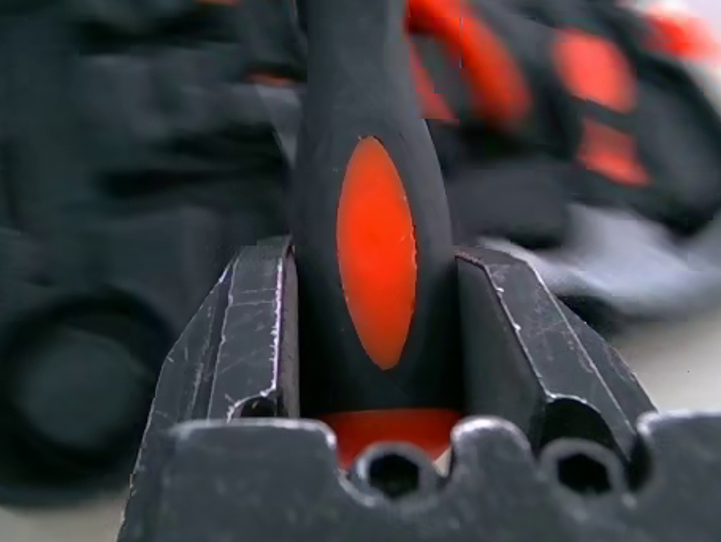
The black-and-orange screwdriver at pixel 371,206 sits 84 millimetres from the camera.
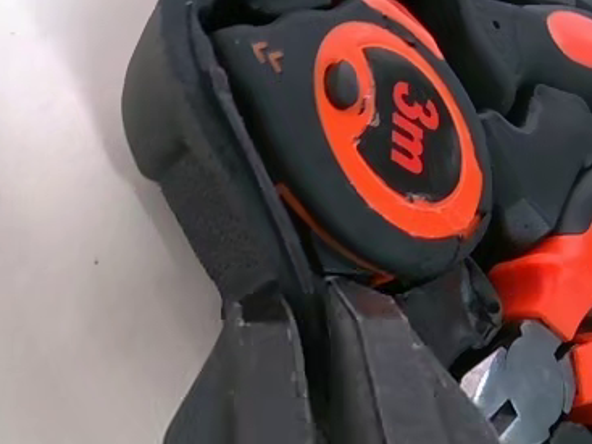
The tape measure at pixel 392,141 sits 113 millimetres from the camera.
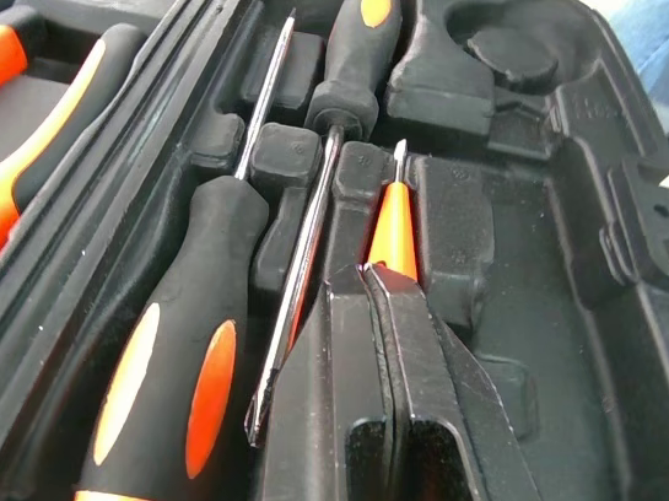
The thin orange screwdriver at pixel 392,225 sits 120 millimetres from the camera.
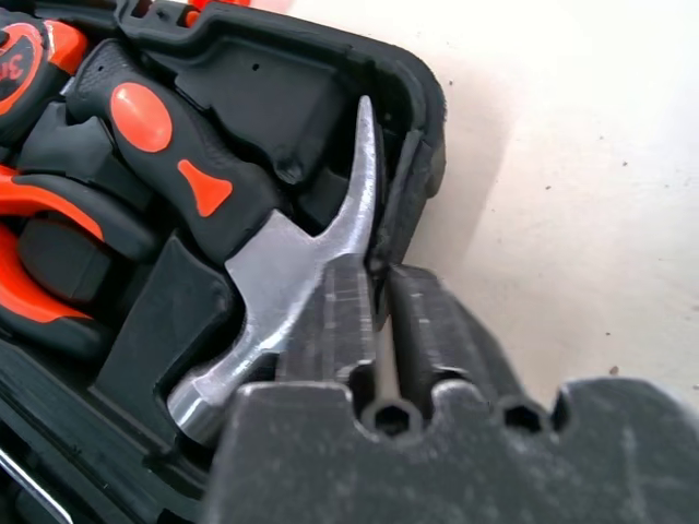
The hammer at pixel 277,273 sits 111 millimetres from the camera.
